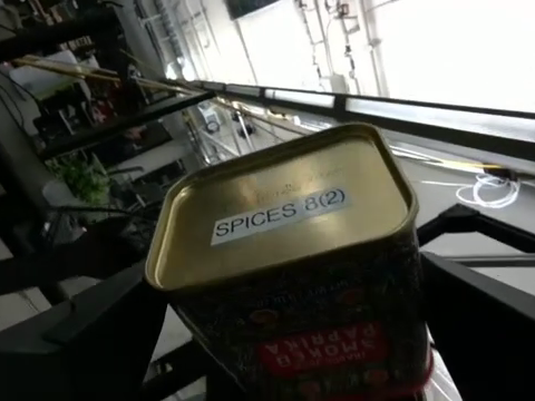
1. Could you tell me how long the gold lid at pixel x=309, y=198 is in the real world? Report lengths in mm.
68 mm
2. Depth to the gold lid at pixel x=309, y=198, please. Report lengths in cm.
9.5 cm
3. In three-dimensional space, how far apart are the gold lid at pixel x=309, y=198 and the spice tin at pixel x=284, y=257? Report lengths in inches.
0.8 in
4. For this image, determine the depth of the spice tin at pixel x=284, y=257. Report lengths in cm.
8.4 cm
